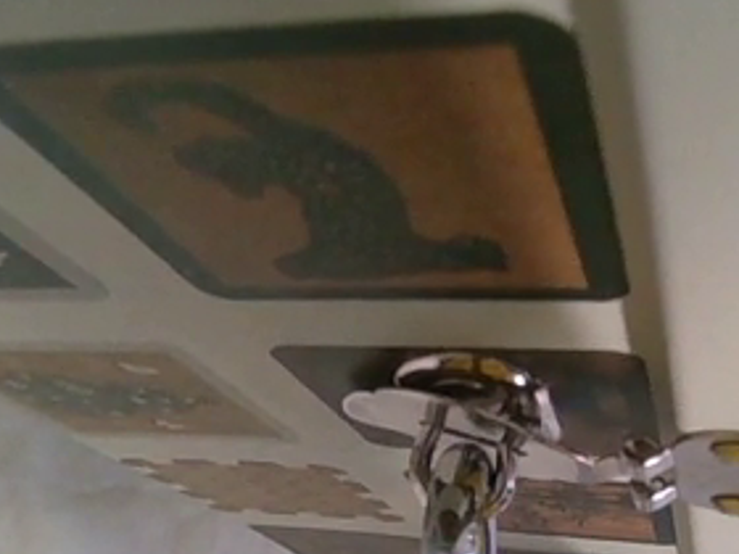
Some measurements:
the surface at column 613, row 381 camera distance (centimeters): 7
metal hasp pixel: column 471, row 404
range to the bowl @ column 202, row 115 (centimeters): Not found.
